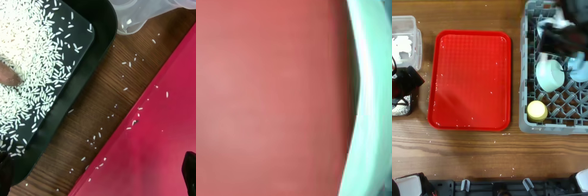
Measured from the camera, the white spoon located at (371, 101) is 0.088 m away.
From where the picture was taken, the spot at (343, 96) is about 0.387 m away.
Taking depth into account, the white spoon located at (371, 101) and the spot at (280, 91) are 0.331 m apart.
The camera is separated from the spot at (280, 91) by 0.418 m.
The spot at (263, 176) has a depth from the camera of 0.425 m.
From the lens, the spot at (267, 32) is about 0.425 m away.
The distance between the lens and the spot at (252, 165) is 0.430 m.
